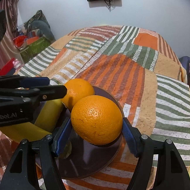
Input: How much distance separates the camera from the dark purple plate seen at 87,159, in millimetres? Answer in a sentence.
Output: Seen from the camera, the dark purple plate seen at 87,159 lies at a depth of 104 mm.
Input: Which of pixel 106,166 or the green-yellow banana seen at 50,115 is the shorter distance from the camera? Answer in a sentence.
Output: Of the green-yellow banana seen at 50,115 and pixel 106,166, the one nearer the lens is pixel 106,166.
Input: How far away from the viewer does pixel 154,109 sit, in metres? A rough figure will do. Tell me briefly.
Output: In camera coordinates, pixel 154,109 has a depth of 0.14 m.
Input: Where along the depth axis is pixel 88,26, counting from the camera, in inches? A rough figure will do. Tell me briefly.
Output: Pixel 88,26 is at a depth of 39 in.
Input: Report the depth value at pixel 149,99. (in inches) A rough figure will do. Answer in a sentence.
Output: The estimated depth of pixel 149,99 from the camera is 6 in.
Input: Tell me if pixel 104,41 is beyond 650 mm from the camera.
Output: no
